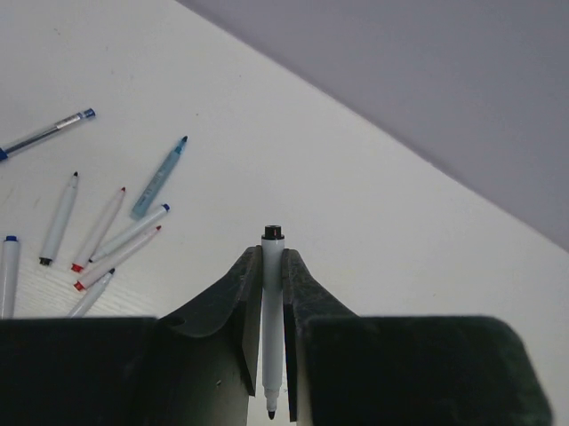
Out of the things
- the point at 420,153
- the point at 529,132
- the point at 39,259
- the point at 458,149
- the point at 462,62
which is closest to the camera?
the point at 39,259

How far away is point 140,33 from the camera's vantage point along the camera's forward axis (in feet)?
1.271

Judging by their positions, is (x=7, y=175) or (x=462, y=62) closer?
(x=7, y=175)

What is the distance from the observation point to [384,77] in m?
0.407

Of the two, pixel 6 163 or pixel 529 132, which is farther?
pixel 529 132

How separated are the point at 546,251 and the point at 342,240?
0.388 meters

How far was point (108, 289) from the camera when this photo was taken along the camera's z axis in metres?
0.301

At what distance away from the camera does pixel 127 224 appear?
325 mm

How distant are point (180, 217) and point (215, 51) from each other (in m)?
0.216

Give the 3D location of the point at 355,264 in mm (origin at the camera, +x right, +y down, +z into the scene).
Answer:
(80, 55, 410)

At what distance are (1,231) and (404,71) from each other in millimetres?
422

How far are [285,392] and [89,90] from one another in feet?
1.252

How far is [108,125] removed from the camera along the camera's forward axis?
34.4 cm

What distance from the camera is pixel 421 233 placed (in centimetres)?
46.6

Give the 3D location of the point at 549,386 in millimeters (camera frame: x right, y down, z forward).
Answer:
(361, 232, 474)

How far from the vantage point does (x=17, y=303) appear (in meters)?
0.273

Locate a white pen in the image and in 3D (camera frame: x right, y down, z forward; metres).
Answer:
(271,311), at (-0.006, 0.037, 0.137)

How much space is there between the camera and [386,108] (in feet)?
1.461
